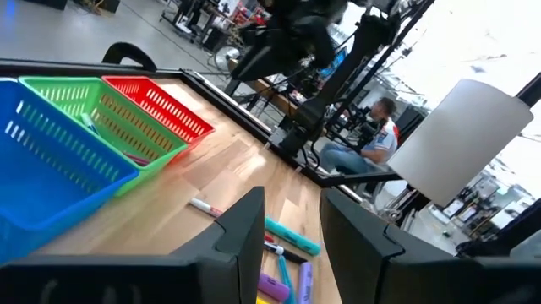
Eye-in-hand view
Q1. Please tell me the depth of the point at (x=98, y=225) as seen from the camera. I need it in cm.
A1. 26.2 centimeters.

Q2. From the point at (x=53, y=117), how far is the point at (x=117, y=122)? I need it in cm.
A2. 10.9 centimeters.

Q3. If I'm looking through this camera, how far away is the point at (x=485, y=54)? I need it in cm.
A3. 388.8 centimeters.

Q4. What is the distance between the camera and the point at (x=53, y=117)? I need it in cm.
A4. 26.4 centimeters.

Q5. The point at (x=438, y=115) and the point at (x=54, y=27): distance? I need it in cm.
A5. 329.4 centimeters.

